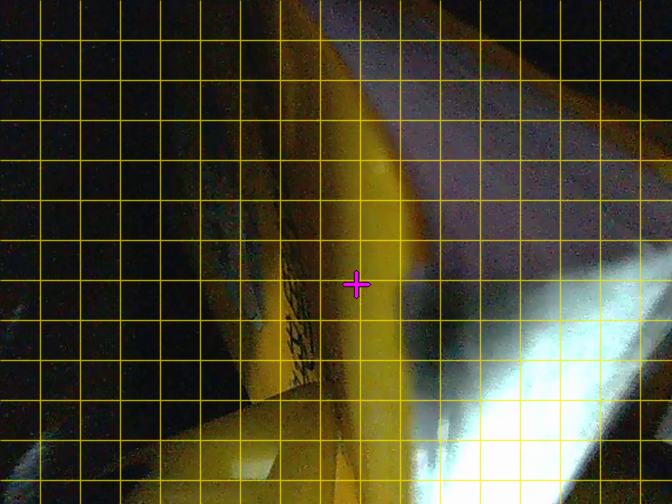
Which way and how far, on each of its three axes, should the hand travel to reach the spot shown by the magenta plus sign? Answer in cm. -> left by 0.5, up by 3.6 and back by 1.5
